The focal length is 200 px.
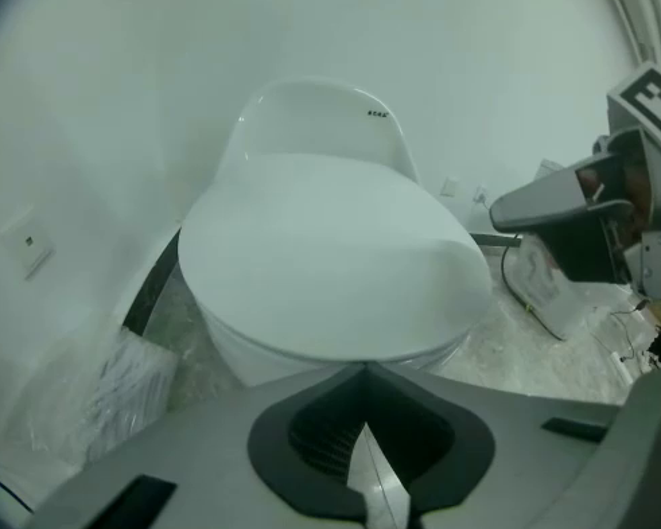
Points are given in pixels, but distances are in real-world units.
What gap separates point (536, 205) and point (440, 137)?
82.9 cm

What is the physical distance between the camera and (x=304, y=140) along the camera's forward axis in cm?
39.5

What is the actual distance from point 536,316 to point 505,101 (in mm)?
1022

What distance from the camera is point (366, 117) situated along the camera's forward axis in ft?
1.296

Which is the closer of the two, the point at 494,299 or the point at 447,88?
the point at 447,88

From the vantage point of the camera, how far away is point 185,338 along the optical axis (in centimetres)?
51.0

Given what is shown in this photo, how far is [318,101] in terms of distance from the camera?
369 mm

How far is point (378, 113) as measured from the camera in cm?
39.3

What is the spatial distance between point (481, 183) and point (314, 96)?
93.2 centimetres

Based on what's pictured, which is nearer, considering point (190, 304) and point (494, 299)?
point (190, 304)

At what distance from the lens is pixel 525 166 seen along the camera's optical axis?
0.768 metres

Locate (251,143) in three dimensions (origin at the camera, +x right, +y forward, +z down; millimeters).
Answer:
(-158, 354, -233)

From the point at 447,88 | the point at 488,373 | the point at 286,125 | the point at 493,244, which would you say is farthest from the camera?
the point at 493,244

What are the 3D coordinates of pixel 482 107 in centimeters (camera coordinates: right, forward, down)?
(62.1, 58.9, -68.5)

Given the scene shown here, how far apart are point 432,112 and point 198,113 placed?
0.842m

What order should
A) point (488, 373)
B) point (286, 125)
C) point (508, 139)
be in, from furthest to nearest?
point (508, 139), point (488, 373), point (286, 125)

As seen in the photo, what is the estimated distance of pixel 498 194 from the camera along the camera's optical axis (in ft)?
2.876

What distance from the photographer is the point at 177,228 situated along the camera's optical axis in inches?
29.10

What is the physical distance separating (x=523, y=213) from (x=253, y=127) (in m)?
0.443

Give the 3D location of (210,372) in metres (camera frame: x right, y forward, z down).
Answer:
(-0.313, 0.457, 0.272)

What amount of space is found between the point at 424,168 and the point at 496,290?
0.659 metres

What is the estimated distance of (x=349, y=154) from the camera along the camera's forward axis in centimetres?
41.9
